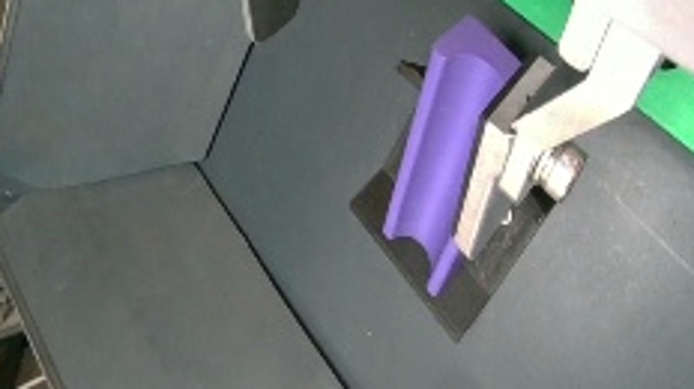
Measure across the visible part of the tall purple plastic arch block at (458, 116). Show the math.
Real span ~ 14.8 cm
Endpoints: (421, 244), (484, 29)
Span in pixels = sqrt((484 - 421)**2 + (244 - 29)**2) = 224 px
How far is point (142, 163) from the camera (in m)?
0.510
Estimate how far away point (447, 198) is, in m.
0.324
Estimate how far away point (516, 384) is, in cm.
36.6
